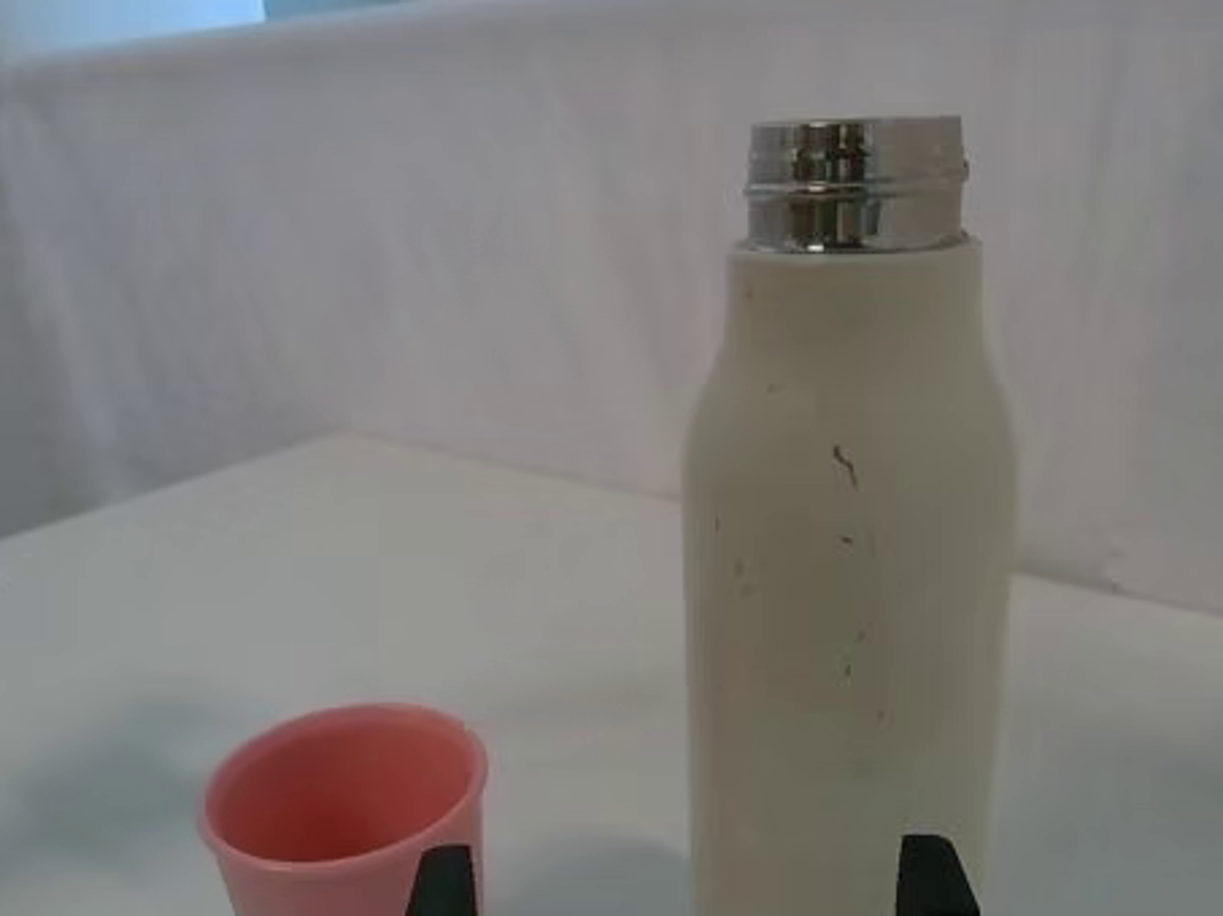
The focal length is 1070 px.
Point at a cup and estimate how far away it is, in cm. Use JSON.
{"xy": [322, 811], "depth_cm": 28.1}
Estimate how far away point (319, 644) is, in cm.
51.1
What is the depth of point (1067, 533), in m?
0.518
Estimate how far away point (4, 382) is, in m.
1.008
